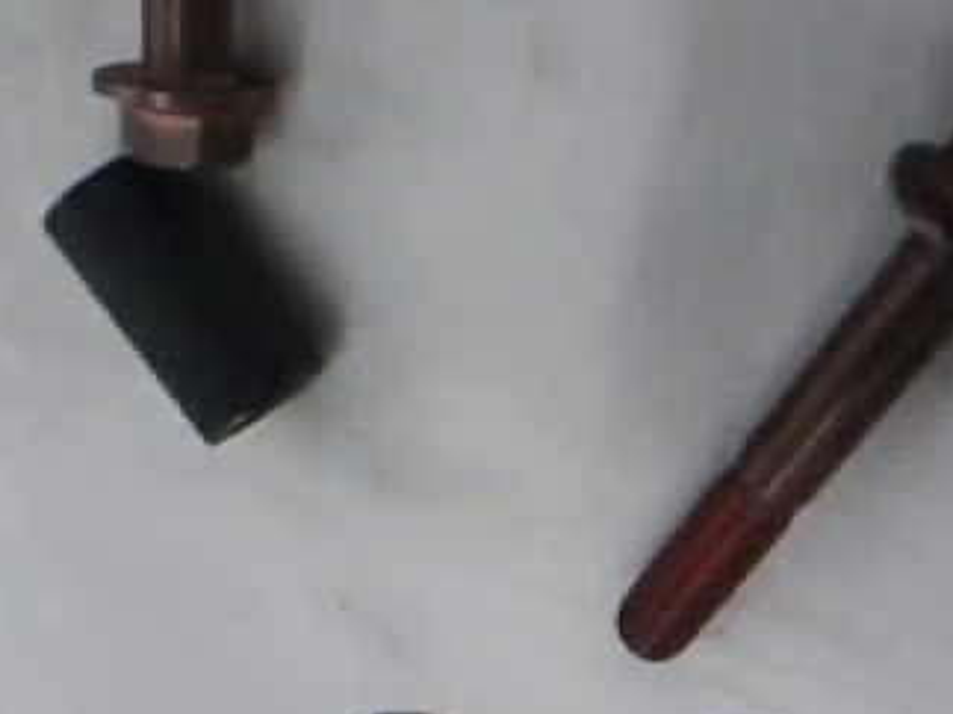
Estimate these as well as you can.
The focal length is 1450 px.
Operator: Could you tell me whether the loose sleeve would fit into a gap 0.9 centimeters wide?
A) No
B) Yes
Robot: A) No
Operator: So how far away from us is the bolt in this picture?
A) 23.7 centimeters
B) 5.1 centimeters
C) 14.2 centimeters
D) 8.5 centimeters
Robot: C) 14.2 centimeters
Operator: What's the end-to-end length of the loose sleeve?
A) 1.2 centimeters
B) 2.0 centimeters
C) 5.5 centimeters
D) 3.3 centimeters
Robot: D) 3.3 centimeters
Operator: Give me the range from the camera to the loose sleeve.
A) 8.4 centimeters
B) 16.7 centimeters
C) 33.3 centimeters
D) 66.3 centimeters
Robot: B) 16.7 centimeters
